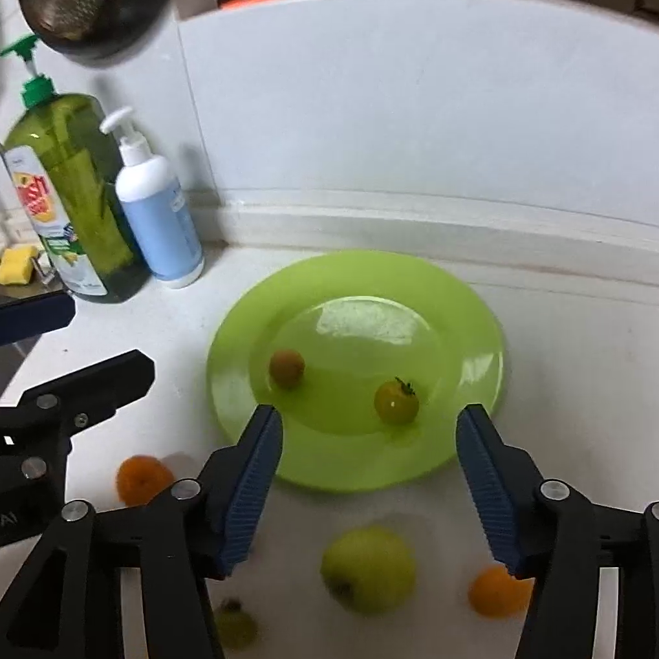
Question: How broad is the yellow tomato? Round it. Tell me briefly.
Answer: 0.03 m or so.

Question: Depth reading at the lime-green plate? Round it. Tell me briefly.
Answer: About 0.22 m from the camera.

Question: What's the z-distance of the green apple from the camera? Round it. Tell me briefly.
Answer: About 0.16 m.

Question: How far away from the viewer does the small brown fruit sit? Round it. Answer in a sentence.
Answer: That's 0.27 m.

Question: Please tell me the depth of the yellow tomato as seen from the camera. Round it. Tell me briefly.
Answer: Approximately 0.24 m.

